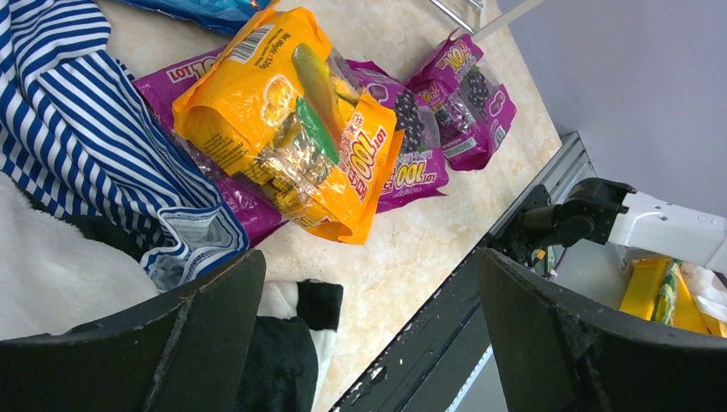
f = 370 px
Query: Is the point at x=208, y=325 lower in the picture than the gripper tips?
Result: yes
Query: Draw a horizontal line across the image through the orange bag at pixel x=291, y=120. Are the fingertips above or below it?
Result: below
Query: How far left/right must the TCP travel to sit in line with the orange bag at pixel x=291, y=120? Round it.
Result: left by 6 cm
